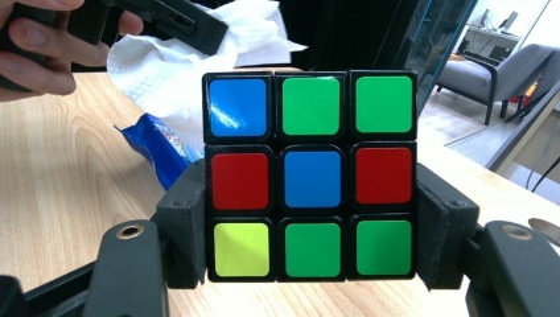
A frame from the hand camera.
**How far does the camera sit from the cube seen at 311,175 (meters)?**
0.079

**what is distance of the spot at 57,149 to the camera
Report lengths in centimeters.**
27.8

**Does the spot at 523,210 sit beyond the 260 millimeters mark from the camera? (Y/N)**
Y.

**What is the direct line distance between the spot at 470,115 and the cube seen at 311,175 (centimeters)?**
346.4

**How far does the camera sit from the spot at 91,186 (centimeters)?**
24.6

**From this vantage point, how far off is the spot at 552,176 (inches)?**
47.0

